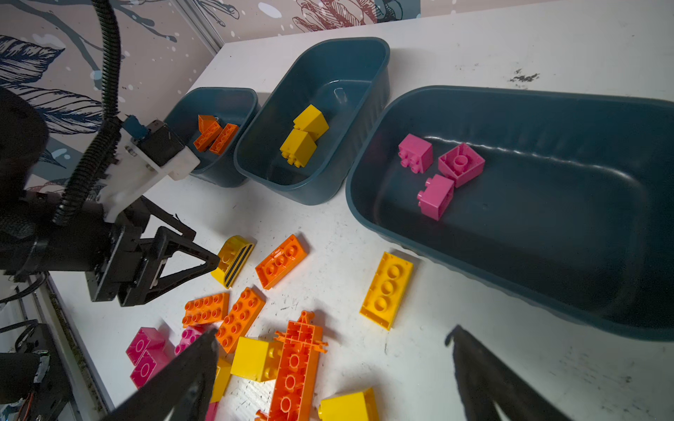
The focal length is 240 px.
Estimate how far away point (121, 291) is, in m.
0.21
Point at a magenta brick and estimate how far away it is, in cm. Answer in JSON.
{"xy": [460, 164], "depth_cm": 26.0}
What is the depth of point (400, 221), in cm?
26.7
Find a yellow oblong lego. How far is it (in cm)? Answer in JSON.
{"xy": [384, 295], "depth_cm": 23.2}
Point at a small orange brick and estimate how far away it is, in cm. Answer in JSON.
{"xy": [235, 326], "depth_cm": 28.1}
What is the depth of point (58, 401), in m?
0.33
